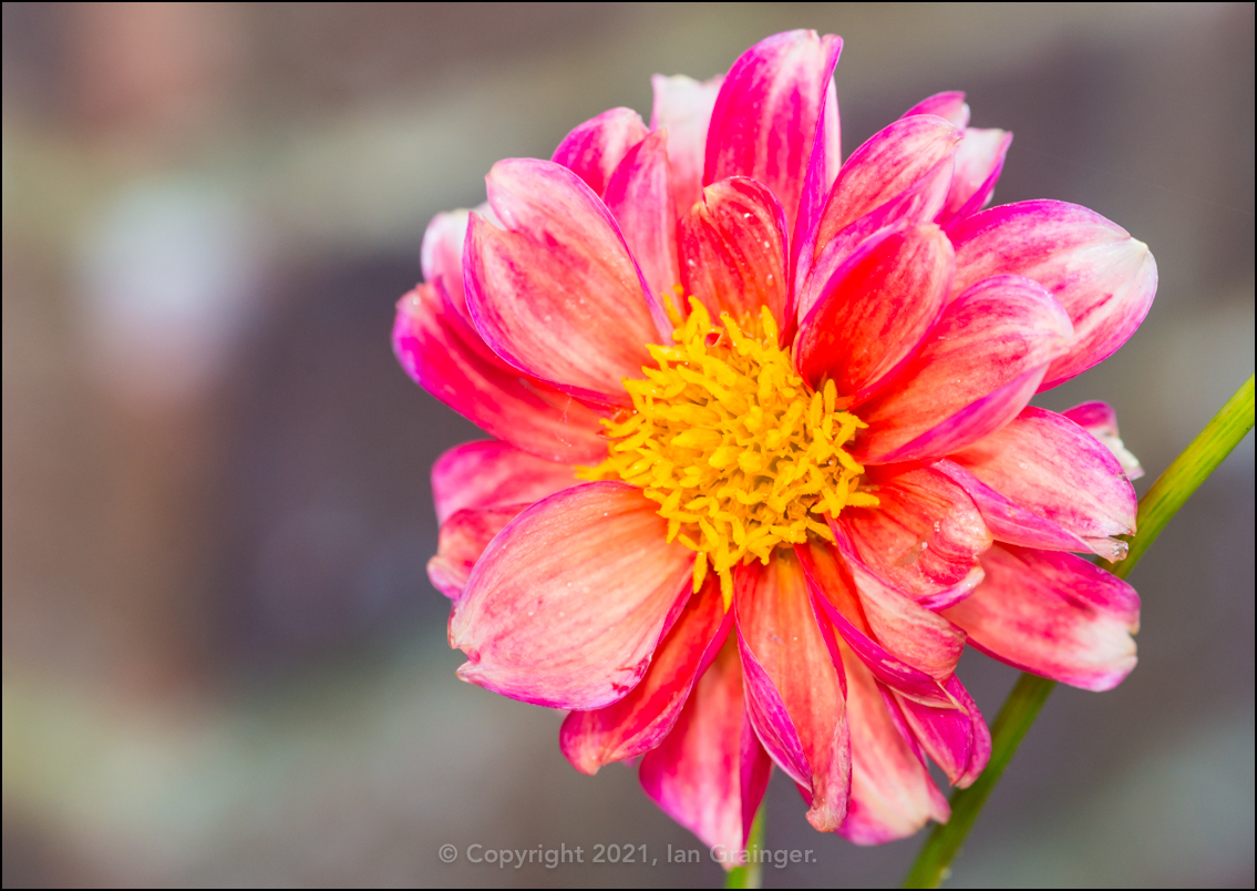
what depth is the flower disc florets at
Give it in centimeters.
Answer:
10.1
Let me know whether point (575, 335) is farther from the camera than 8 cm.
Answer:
Yes
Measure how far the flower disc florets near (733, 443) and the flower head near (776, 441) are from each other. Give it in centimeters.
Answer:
0.5
